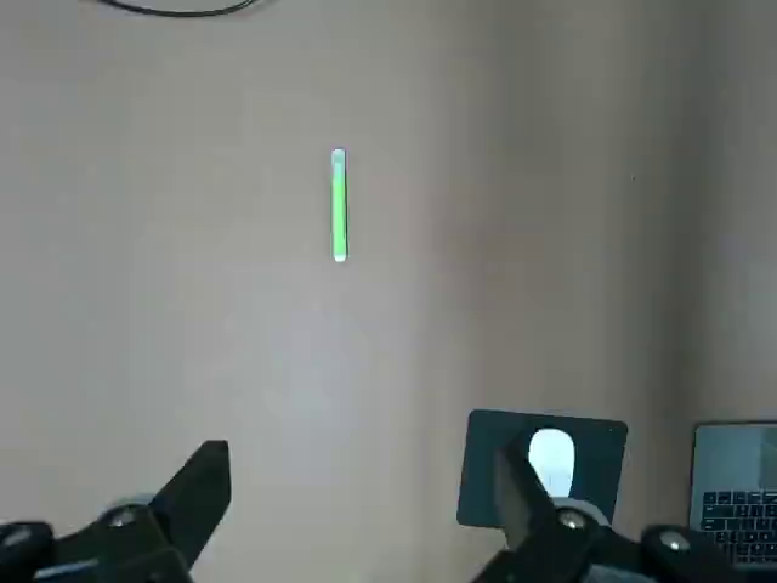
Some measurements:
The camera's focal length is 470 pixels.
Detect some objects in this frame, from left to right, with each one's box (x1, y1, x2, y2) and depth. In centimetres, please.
green marker: [331, 149, 348, 262]; 57.1 cm
black mouse pad: [456, 409, 628, 528]; 60.9 cm
white computer mouse: [528, 428, 575, 498]; 60.9 cm
silver laptop: [690, 421, 777, 571]; 61.4 cm

